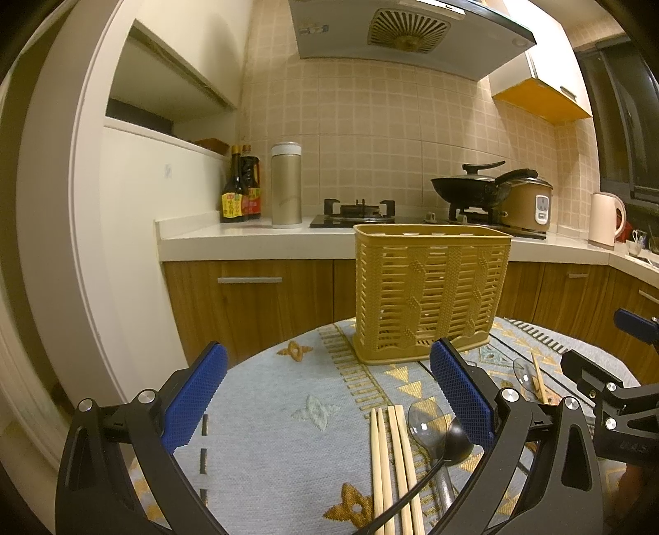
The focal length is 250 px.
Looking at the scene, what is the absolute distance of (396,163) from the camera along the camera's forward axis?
3.247ft

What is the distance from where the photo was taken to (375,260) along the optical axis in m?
0.233

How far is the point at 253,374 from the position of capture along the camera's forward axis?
0.255m

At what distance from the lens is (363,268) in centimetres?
25.0

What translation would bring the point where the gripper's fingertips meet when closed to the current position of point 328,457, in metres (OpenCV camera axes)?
(0.000, 0.108, 0.028)

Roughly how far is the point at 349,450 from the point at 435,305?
167 millimetres

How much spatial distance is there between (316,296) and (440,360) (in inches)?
17.24

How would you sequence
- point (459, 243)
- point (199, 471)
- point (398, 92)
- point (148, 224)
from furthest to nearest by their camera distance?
point (398, 92) → point (148, 224) → point (459, 243) → point (199, 471)

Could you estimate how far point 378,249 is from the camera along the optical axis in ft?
0.750

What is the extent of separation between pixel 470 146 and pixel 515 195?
32.4 centimetres

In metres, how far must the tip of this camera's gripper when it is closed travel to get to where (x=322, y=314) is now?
0.411

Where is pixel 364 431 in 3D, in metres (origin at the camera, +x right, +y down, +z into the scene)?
(0.030, 0.133, 0.183)

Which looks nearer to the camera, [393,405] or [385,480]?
[385,480]

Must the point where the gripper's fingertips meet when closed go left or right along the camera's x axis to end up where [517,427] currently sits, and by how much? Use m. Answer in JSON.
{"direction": "right", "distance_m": 0.052}

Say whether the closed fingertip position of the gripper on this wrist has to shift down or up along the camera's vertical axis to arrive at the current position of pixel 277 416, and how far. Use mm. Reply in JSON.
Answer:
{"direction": "down", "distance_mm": 95}

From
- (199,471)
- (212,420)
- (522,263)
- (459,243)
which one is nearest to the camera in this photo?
(199,471)

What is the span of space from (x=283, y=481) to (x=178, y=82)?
3.171 ft

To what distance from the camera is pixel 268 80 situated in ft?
2.852

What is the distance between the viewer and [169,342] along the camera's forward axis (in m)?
0.513

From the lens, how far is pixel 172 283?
51.5cm

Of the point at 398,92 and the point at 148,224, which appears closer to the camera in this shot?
the point at 148,224

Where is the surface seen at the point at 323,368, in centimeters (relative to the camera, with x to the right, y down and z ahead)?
(-0.6, 10.6, 26.7)

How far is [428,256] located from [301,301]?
13.48 inches

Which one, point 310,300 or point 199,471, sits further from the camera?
point 310,300

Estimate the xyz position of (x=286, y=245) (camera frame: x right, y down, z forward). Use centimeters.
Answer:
(-8.4, -5.3, 48.6)

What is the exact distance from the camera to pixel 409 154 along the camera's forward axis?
38.51 inches

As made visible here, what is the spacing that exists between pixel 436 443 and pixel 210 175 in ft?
2.913
